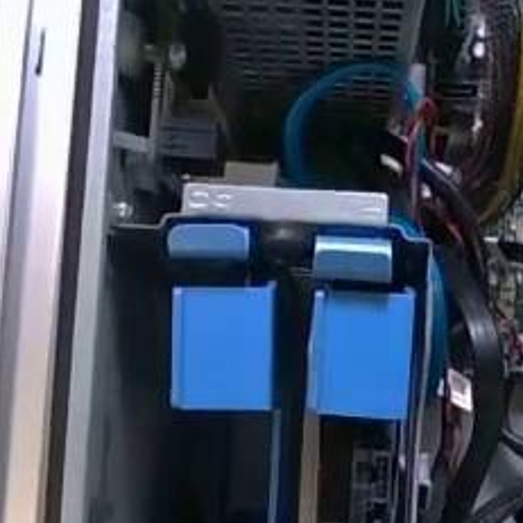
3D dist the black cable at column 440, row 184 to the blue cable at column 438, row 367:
5.1 centimetres.
